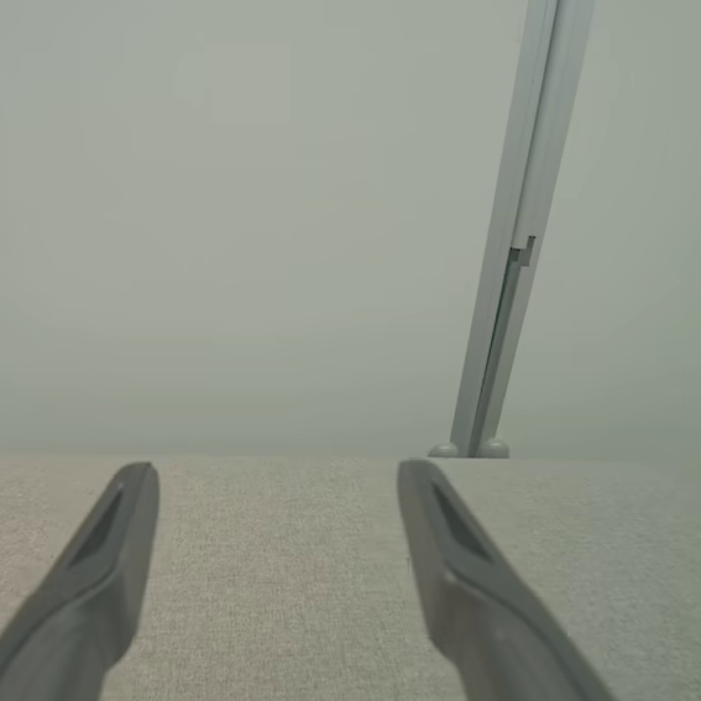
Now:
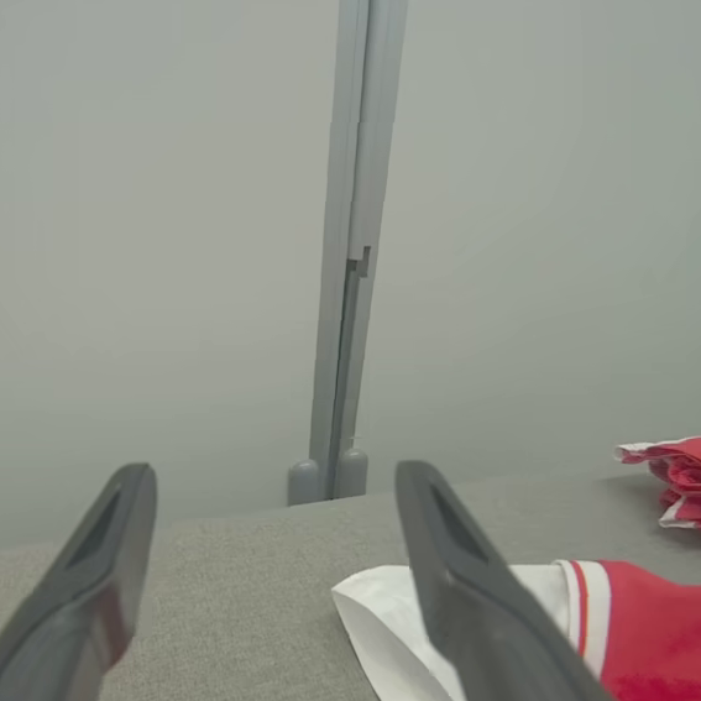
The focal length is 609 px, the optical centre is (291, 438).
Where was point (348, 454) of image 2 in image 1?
[489, 443]
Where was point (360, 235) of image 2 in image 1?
[526, 225]
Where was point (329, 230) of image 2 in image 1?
[495, 217]
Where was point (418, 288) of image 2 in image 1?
[579, 282]
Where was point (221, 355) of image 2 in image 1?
[379, 328]
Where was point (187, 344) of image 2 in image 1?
[349, 314]
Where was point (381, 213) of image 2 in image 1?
[548, 204]
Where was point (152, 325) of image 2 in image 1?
[320, 294]
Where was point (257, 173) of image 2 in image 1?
[433, 159]
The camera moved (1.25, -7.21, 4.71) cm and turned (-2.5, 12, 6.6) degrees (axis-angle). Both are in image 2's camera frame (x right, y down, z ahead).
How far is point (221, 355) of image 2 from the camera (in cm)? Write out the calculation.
Match in image 1: (379, 328)
Lens distortion: small
With the camera's turn undone = (379, 328) rotated by (2.5, -12, -6.6) degrees = (236, 299)
Disparity in y = 299 - 355 = -56 px
Pixels from centre = 299 - 438 = -139 px
Depth = (focal length * move down - pixels from centre * move ahead) / disparity = (609 * (-7.21) - (-139) * 4.71) / (-56) = (-4390.89 - (-654.69)) / (-56) = -3736.2 / (-56) = 66.7 cm
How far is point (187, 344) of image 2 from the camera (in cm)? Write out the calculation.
Match in image 1: (349, 314)
Lens distortion: small
With the camera's turn undone = (349, 314) rotated by (2.5, -12, -6.6) degrees = (205, 287)
Disparity in y = 287 - 344 = -57 px
Pixels from centre = 287 - 438 = -151 px
Depth = (focal length * move down - pixels from centre * move ahead) / disparity = (609 * (-7.21) - (-151) * 4.71) / (-57) = (-4390.89 - (-711.21)) / (-57) = -3679.68 / (-57) = 64.6 cm
